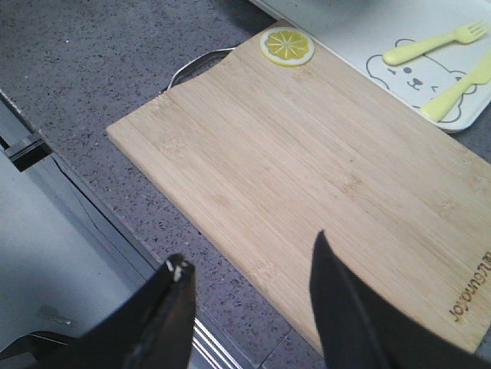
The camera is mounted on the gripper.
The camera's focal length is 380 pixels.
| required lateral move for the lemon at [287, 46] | right |
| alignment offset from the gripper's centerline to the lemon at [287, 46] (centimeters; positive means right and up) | (4.2, 5.8) |
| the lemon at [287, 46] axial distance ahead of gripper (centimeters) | 33.2 |
